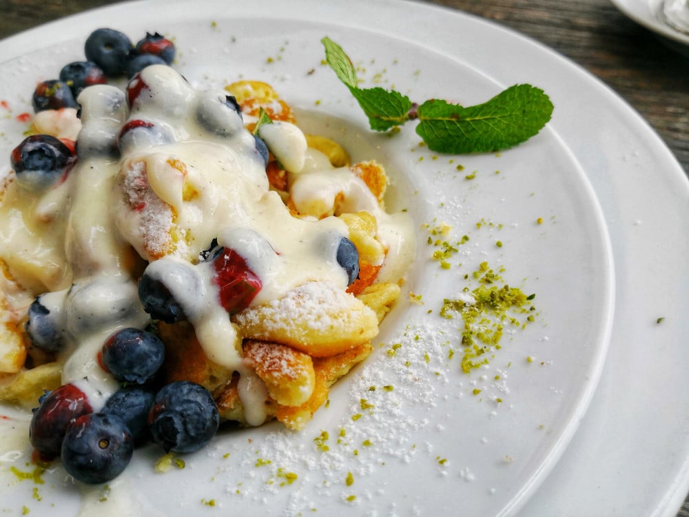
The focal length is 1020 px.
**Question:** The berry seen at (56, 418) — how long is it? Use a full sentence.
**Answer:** The actual length of the berry seen at (56, 418) is close to 0.014 metres.

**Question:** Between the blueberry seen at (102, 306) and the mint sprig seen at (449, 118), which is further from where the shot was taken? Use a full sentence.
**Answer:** Of the mint sprig seen at (449, 118) and the blueberry seen at (102, 306), the more distant from the viewpoint is the mint sprig.

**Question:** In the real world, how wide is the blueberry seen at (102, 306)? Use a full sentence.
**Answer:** The width across the blueberry seen at (102, 306) works out to 0.016 metres.

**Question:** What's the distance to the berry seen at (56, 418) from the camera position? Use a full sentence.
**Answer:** The berry seen at (56, 418) is at a depth of 0.193 metres.

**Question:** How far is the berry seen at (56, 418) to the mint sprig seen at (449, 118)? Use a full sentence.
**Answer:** The berry seen at (56, 418) and the mint sprig seen at (449, 118) are 0.120 metres apart.

